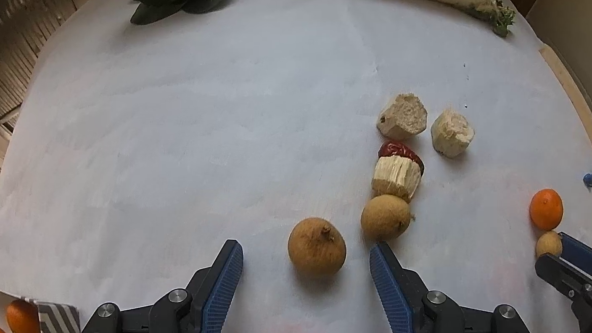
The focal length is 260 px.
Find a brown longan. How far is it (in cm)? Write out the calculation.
Pixel: (317, 253)
Endpoints: (292, 264), (340, 233)
Size in pixels = √((340 - 292)² + (264 - 233)²) = 57 px
True size ≈ 2.5 cm
Depth = focal length · true size / size in pixels = 260 · 2.5 / 57 = 11.4 cm
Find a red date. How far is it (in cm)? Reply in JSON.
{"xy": [399, 153], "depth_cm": 13.6}
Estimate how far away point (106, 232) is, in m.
0.12
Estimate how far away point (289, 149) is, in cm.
15.1
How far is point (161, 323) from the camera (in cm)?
6.1
